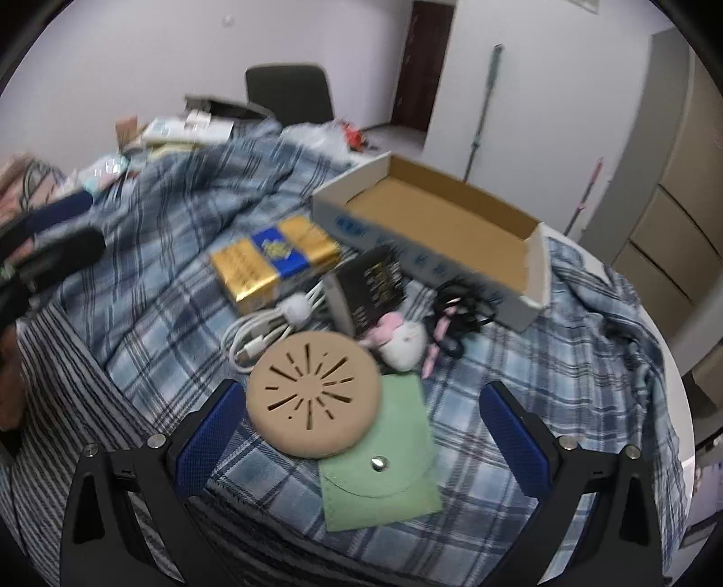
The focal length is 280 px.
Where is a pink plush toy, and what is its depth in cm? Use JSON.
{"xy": [400, 341], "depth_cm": 17.6}
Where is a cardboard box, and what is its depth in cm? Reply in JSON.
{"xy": [445, 227], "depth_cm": 31.9}
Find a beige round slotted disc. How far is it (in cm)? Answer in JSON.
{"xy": [315, 388], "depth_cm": 14.9}
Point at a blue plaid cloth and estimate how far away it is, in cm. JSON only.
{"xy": [152, 310], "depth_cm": 18.9}
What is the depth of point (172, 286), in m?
0.210
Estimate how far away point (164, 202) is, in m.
0.249
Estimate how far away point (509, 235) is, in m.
0.337
